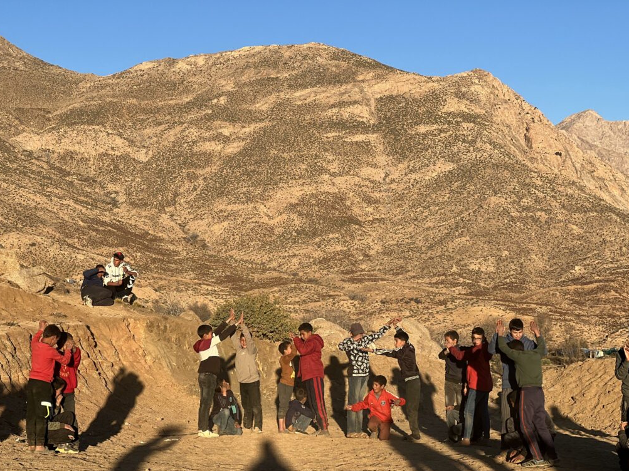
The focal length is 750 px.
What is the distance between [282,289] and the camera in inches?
2176

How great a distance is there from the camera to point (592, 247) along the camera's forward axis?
218 ft

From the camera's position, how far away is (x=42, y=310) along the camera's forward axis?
16.5 m

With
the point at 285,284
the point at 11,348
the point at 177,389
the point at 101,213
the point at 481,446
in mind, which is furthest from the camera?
the point at 101,213

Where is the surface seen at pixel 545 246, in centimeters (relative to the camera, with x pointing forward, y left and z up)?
(6709, -2061, -98)

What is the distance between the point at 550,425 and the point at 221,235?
63.7 meters

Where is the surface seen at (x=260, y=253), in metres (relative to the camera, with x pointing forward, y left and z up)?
(69.11, 4.95, -1.64)

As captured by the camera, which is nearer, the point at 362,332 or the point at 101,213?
the point at 362,332

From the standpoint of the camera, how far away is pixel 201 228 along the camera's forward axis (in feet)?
242

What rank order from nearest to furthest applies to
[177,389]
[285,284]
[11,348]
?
[11,348], [177,389], [285,284]

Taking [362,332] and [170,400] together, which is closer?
[362,332]

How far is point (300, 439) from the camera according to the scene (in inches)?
480

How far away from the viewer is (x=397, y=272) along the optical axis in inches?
2473

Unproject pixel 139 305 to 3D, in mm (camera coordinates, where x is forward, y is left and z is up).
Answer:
(20442, 4754, -1900)

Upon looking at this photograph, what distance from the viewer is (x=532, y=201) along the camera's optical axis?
72660mm

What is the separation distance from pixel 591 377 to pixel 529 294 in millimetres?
37757

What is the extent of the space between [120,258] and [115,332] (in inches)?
70.7

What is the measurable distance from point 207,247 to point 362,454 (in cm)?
6068

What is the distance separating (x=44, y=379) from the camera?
9.16 metres

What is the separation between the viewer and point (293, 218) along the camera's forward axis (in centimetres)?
7456

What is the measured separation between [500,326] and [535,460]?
169 centimetres

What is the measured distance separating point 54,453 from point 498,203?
65.5m

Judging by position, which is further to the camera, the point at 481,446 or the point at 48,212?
the point at 48,212
